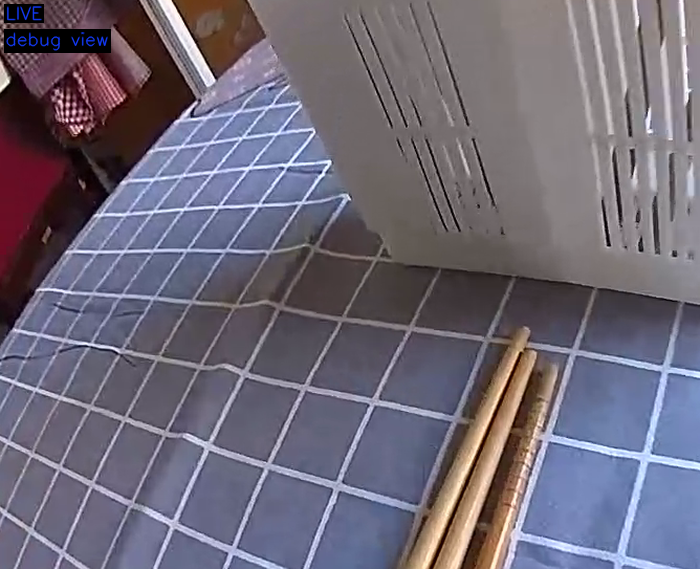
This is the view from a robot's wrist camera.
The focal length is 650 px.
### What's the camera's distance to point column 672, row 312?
Along the camera's viewing axis, point column 672, row 312 is 16.6 cm out.

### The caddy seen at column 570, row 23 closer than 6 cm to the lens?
no

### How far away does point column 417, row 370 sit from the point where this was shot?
From the lens, point column 417, row 370 is about 18.7 cm away.

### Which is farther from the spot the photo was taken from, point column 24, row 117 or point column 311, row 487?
Comparing how far point column 24, row 117 and point column 311, row 487 are from the camera, the farther is point column 24, row 117.

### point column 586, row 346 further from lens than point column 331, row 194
no

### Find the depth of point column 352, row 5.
The scene depth at point column 352, row 5 is 14.2 cm.

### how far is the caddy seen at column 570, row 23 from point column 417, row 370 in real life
The distance from point column 417, row 370 to the caddy seen at column 570, row 23 is 10.8 cm.

